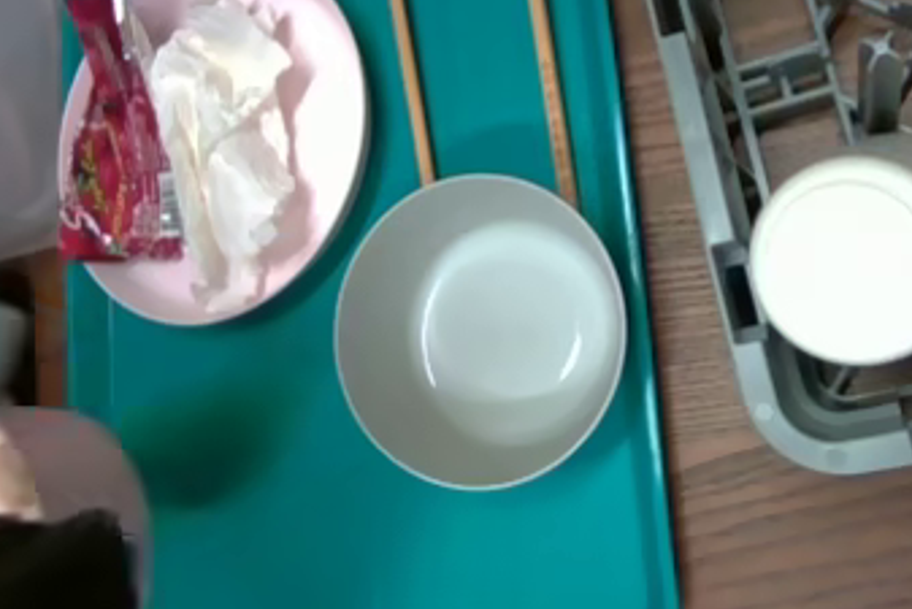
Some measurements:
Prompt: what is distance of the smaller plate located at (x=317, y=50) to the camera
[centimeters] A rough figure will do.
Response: Approx. 42 centimeters.

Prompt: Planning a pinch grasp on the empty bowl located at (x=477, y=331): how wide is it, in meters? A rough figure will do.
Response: Approx. 0.12 meters.

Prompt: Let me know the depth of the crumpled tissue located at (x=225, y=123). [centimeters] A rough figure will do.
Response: Approx. 43 centimeters.

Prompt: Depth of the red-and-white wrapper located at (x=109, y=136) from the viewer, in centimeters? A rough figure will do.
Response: Approx. 44 centimeters.

